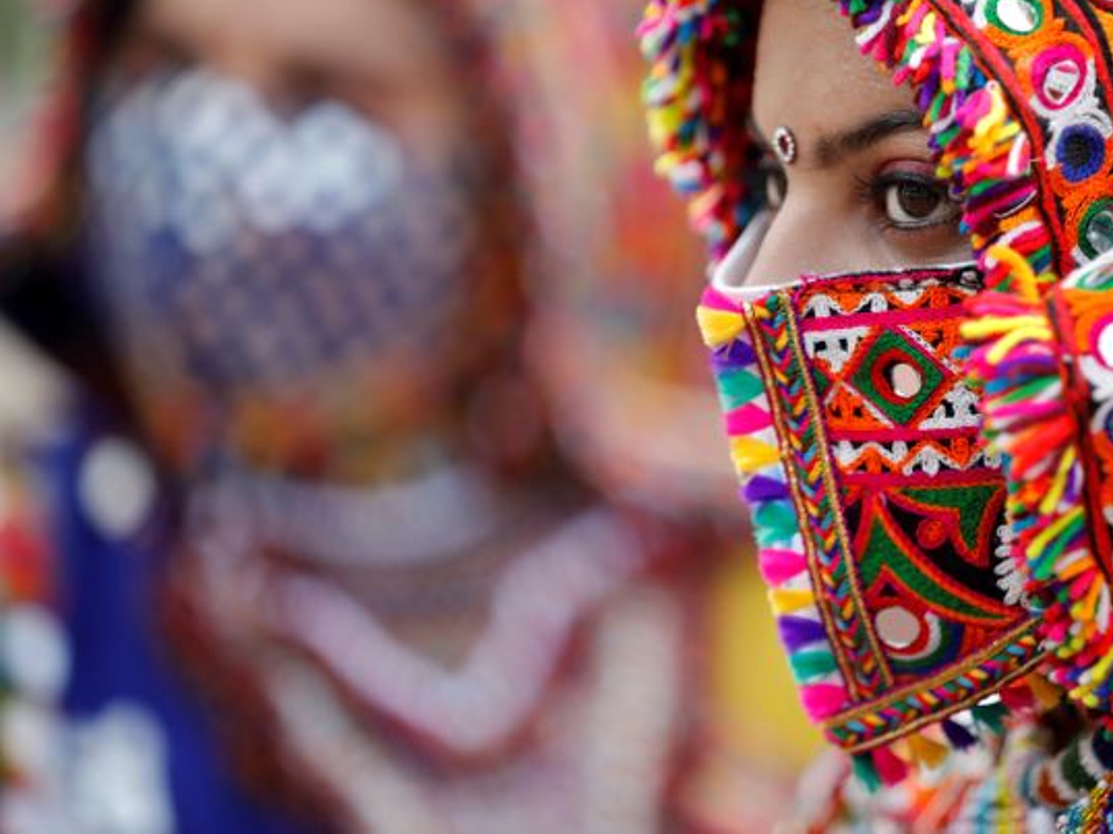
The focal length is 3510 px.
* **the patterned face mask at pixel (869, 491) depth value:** 830 mm
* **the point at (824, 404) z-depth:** 833 mm
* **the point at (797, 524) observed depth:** 848 mm
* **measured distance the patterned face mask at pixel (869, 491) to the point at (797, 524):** 27 mm
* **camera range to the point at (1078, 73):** 786 mm
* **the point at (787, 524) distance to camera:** 852 mm
